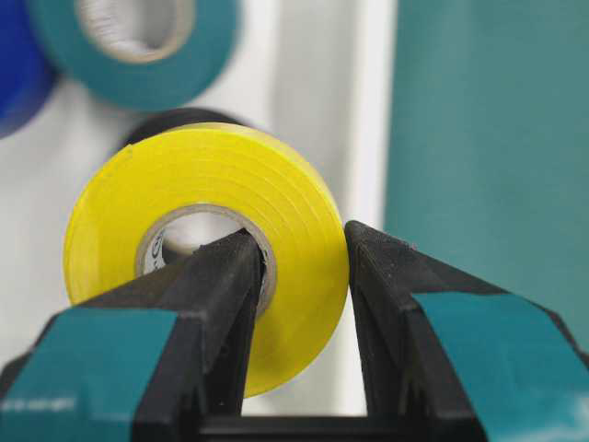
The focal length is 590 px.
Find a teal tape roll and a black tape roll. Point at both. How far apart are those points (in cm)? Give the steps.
Teal tape roll: pixel (138, 75), depth: about 20.5 cm
Black tape roll: pixel (172, 119), depth: about 21.3 cm
Offset in the image plane: about 1.7 cm
Depth offset = 21.3 - 20.5 = 0.8 cm
Distance = sqrt(offset in the image plane^2 + depth offset^2) = sqrt(1.7^2 + 0.8^2) = 1.9 cm
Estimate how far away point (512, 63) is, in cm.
22.6
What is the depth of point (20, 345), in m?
0.235
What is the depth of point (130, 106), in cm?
20.8
